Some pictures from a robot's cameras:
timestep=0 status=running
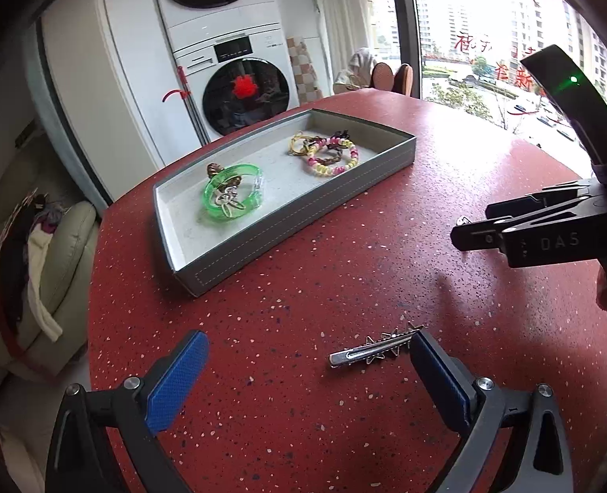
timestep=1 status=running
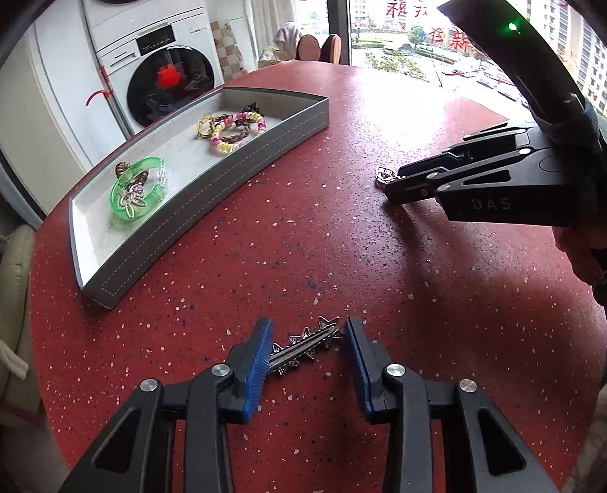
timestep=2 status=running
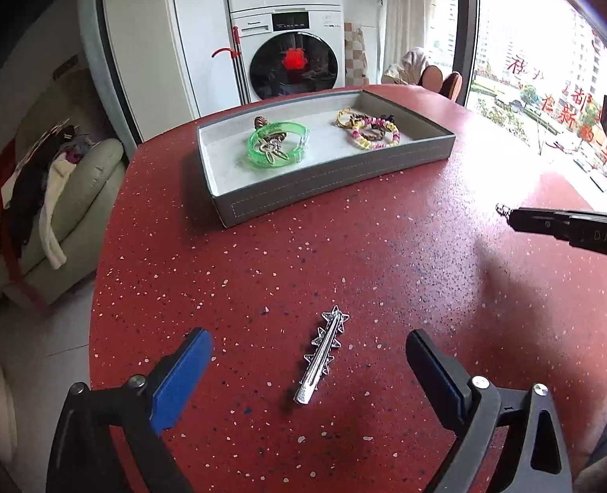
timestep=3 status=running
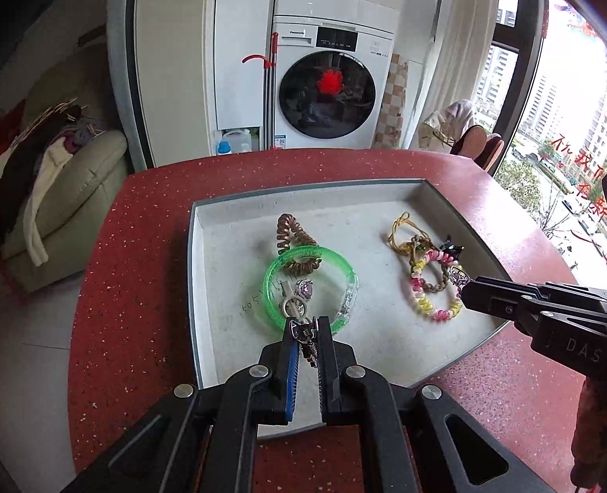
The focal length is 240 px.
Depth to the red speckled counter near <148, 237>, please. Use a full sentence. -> The red speckled counter near <148, 237> is at a depth of 24.0 centimetres.
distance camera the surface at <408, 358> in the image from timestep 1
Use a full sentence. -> From where the picture was taken, the surface at <408, 358> in the image from timestep 1 is about 11.2 centimetres away.
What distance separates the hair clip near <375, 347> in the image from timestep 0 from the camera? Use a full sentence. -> The range from the camera to the hair clip near <375, 347> in the image from timestep 0 is 13.1 centimetres.
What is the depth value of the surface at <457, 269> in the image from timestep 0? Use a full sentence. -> The distance from the camera to the surface at <457, 269> in the image from timestep 0 is 16.3 centimetres.
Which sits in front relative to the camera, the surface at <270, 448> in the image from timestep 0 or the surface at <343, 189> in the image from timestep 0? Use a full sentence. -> In the comparison between the surface at <270, 448> in the image from timestep 0 and the surface at <343, 189> in the image from timestep 0, the closer to the camera is the surface at <270, 448> in the image from timestep 0.
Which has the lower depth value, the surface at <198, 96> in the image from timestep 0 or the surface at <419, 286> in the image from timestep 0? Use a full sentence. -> Depth-wise, of the surface at <198, 96> in the image from timestep 0 and the surface at <419, 286> in the image from timestep 0, the nearer is the surface at <419, 286> in the image from timestep 0.
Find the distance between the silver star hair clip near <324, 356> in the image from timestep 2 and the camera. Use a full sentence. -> The silver star hair clip near <324, 356> in the image from timestep 2 is at a depth of 12.9 centimetres.
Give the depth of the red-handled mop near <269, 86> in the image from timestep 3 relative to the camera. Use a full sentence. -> In camera coordinates, the red-handled mop near <269, 86> in the image from timestep 3 has a depth of 82.3 centimetres.
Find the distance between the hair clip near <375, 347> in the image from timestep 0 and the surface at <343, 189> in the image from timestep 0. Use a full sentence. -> The segment joining the hair clip near <375, 347> in the image from timestep 0 and the surface at <343, 189> in the image from timestep 0 has a length of 14.5 centimetres.
